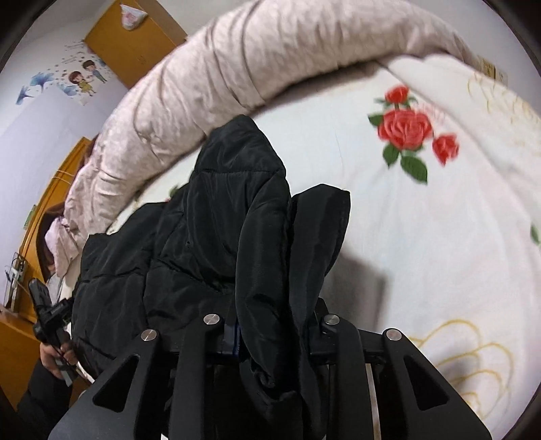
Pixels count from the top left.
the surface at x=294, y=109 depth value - 37.8cm
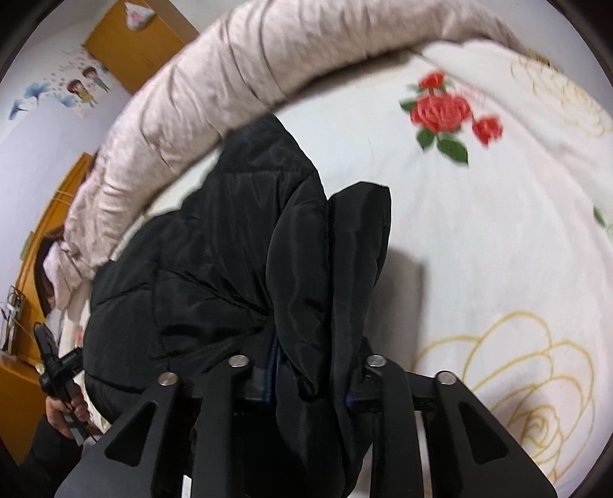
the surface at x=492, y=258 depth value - 13.7cm
